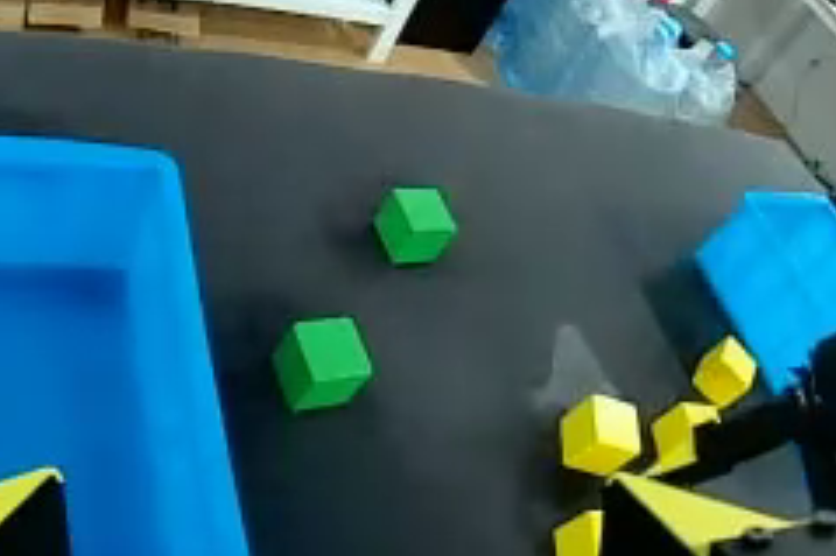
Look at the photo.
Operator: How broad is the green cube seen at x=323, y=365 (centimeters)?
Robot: Probably around 4.2 cm.
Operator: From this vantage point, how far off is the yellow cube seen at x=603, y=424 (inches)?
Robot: It's 13.6 in away.
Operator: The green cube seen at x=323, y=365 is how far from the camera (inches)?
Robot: I'd estimate 12.3 in.
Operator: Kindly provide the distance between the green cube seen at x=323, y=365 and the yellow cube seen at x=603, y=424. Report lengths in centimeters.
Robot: Looks like 15.1 cm.
